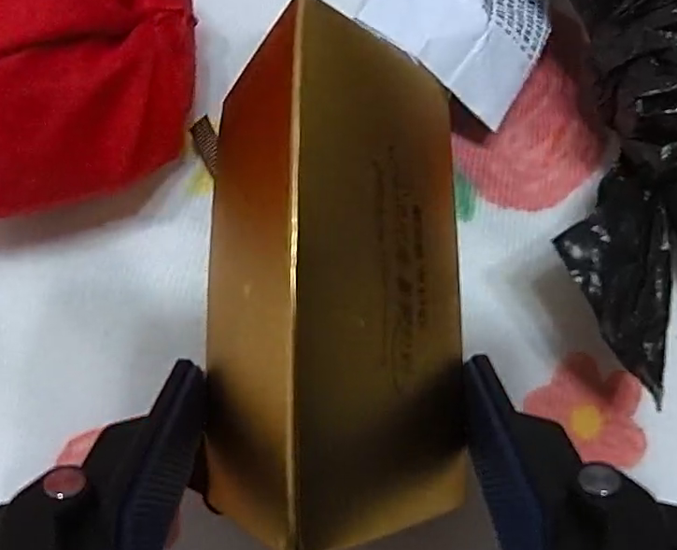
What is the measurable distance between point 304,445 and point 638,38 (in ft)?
0.376

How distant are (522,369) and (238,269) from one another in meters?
0.072

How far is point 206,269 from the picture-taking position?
13.8cm

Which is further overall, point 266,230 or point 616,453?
point 616,453

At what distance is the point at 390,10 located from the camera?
129 millimetres

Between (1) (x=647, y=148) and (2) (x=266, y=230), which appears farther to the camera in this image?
(1) (x=647, y=148)

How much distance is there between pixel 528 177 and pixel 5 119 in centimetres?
12.5

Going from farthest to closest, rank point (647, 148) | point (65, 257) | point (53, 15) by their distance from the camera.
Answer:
point (65, 257)
point (647, 148)
point (53, 15)

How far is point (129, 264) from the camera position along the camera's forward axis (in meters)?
0.138

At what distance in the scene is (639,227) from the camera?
0.374ft

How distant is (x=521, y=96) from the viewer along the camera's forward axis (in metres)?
0.151

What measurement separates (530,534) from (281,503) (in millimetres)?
37

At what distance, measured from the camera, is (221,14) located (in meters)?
0.159

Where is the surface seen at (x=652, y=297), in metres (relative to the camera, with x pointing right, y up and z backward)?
(0.069, -0.006, -0.113)

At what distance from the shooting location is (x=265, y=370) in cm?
9.0

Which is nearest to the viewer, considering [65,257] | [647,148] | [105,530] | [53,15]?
[105,530]

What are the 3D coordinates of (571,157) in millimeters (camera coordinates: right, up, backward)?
(64, 32, -146)

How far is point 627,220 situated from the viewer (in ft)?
0.372

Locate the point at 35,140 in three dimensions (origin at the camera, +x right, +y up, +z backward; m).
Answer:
(-0.059, 0.025, -0.099)

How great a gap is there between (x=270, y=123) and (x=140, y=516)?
6.9cm

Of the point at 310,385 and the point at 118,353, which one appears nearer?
the point at 310,385

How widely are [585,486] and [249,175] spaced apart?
80 millimetres

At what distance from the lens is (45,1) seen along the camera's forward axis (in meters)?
0.089
